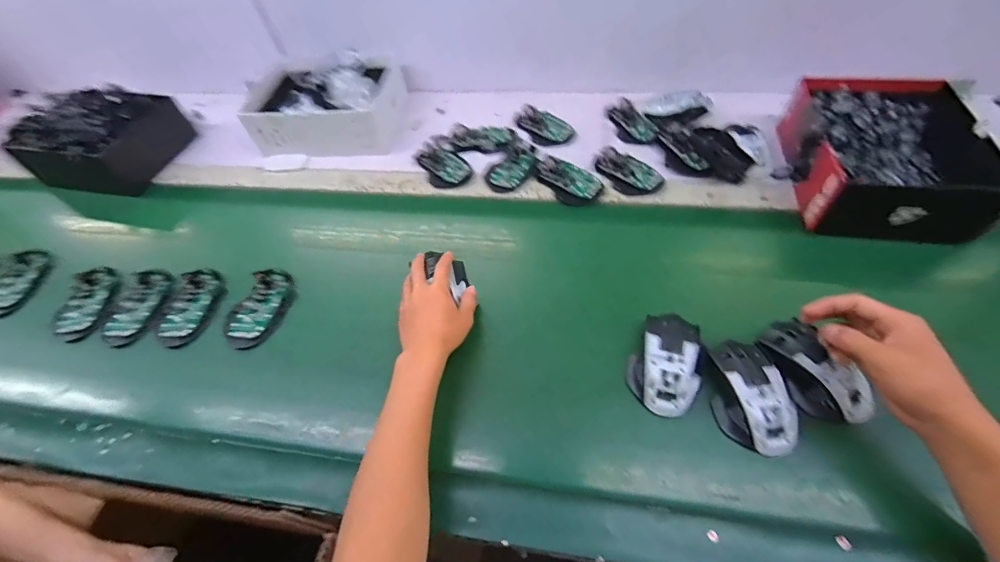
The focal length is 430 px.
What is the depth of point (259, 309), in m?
0.566
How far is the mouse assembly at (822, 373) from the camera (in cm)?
44.1
